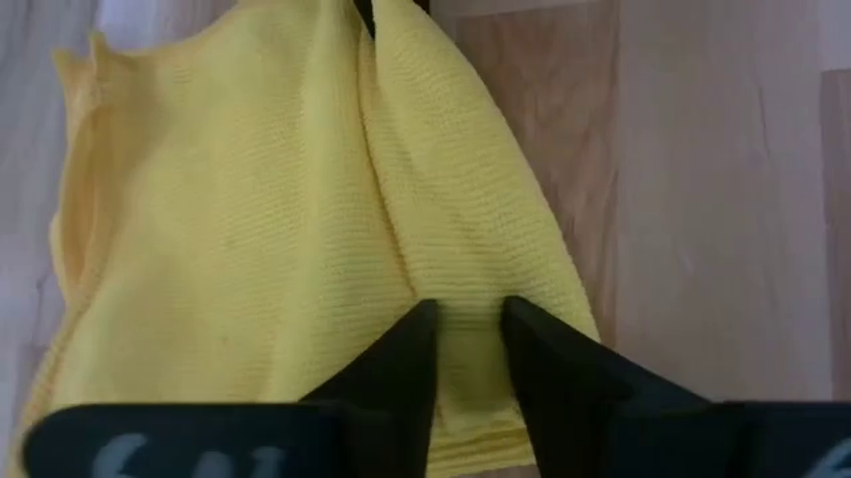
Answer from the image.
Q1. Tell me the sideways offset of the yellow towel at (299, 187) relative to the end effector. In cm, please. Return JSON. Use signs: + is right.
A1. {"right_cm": -5.2}

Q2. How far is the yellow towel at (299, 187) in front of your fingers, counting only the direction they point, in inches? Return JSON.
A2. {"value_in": 1.6}

